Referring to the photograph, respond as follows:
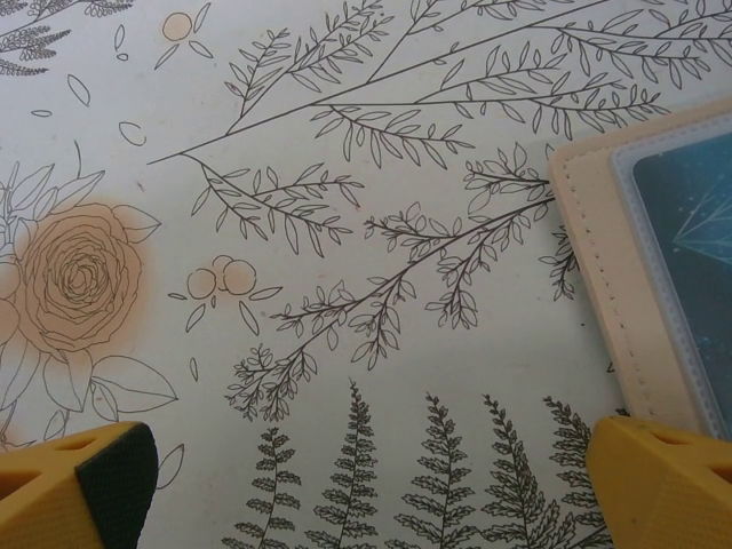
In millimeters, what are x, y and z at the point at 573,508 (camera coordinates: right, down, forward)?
(45, 49, 94)

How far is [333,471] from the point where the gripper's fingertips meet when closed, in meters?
0.018

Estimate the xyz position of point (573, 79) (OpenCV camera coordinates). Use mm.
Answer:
(51, -47, 107)

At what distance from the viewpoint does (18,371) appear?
0.123 metres

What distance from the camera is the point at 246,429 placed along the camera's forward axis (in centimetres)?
10.9

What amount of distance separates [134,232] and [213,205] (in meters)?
0.024

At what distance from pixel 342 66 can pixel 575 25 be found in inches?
2.31

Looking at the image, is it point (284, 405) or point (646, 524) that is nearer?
point (646, 524)

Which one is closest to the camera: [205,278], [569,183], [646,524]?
[646,524]

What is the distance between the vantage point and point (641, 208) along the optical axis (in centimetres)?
9.2

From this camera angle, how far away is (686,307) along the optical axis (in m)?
0.089

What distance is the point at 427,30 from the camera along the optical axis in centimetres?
11.6

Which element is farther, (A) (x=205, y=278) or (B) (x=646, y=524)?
(A) (x=205, y=278)

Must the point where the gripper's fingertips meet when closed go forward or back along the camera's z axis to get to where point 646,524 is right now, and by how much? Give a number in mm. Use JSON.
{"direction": "back", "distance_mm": 18}

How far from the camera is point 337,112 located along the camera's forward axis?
0.117 metres

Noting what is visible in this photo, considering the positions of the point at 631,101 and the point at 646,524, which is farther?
the point at 631,101

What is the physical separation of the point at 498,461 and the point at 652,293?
0.160 ft

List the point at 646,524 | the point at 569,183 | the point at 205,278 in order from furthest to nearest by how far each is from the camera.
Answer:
the point at 205,278, the point at 569,183, the point at 646,524

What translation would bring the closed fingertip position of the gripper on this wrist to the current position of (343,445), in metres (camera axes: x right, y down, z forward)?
(-0.006, 0.005, 0.011)

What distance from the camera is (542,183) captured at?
105 millimetres

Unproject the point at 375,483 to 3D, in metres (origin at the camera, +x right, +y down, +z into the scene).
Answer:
(0.003, 0.048, 0.102)

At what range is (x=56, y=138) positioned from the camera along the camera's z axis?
5.21 inches

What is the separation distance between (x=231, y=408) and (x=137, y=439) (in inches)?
1.01

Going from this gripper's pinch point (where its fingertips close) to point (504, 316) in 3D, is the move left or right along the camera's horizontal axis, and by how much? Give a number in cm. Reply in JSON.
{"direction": "right", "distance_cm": 3.1}

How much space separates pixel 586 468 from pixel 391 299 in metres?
0.055

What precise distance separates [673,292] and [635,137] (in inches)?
1.33

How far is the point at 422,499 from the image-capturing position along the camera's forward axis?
0.328 feet
